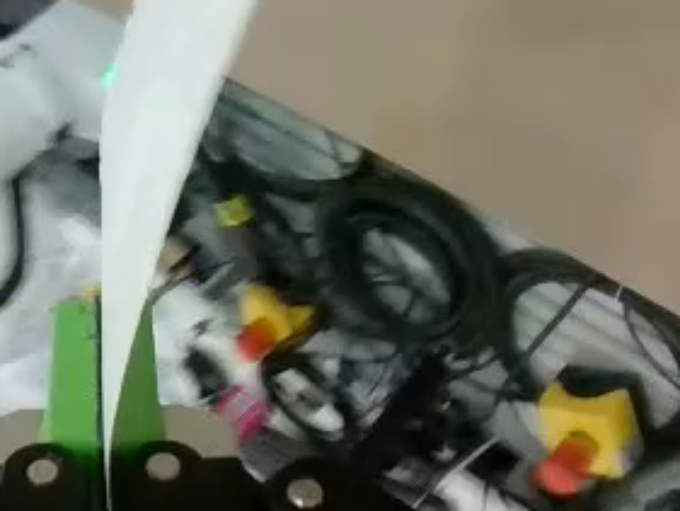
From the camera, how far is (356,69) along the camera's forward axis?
474mm

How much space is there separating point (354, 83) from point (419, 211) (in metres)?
0.277

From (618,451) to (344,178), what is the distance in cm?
34.0

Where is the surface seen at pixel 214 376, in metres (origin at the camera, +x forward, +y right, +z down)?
(1.193, -0.169, 0.167)

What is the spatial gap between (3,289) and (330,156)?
1.259 ft

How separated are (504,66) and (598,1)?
0.069 m

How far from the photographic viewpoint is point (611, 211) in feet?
1.378

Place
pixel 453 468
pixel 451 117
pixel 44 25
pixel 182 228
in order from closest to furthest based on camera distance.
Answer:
pixel 451 117, pixel 44 25, pixel 453 468, pixel 182 228

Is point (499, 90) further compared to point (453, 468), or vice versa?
point (453, 468)

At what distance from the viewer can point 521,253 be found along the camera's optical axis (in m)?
0.718

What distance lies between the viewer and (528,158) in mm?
436

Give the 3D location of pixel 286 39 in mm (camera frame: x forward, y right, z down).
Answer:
(498, -29, -124)

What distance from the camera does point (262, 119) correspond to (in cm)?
83.0

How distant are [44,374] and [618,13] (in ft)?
3.207

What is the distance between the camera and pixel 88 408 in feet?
0.401

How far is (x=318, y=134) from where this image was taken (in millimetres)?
787

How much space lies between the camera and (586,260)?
454 mm

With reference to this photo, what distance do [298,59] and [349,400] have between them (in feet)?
1.865

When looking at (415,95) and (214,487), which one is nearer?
(214,487)

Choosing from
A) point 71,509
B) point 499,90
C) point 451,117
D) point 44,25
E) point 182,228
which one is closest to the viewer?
point 71,509

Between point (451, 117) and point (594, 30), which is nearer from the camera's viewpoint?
point (594, 30)

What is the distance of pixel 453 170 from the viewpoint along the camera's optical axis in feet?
1.568

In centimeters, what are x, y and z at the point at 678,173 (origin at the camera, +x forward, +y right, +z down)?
(37.7, 15.4, -3.3)
